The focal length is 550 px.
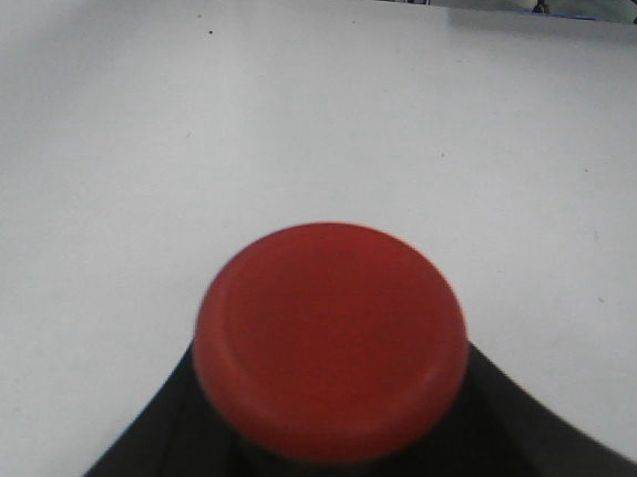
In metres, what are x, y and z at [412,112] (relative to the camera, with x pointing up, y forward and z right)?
(0.057, 0.243, 0.042)

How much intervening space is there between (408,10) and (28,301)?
10.42 inches

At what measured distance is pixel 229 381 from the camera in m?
0.071

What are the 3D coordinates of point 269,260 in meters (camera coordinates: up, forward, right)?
(-0.003, 0.086, -0.008)

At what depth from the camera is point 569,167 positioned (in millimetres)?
215

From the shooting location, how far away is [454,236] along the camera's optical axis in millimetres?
186

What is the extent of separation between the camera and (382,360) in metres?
0.074

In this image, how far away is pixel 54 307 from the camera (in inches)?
6.45

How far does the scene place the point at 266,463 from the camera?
7.3cm

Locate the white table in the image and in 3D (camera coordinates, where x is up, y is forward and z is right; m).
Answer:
[307,111], at (0.057, 0.243, -0.005)

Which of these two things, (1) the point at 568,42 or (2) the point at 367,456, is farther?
(1) the point at 568,42

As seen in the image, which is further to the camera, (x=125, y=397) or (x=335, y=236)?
(x=125, y=397)

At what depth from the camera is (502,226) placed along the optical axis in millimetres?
190

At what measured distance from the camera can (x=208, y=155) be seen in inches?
8.58

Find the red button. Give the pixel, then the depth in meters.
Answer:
[330,336], 0.076 meters

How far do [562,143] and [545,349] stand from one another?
10.9 centimetres

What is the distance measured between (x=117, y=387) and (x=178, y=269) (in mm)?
42

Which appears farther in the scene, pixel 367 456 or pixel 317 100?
pixel 317 100

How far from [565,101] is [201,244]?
0.592 ft
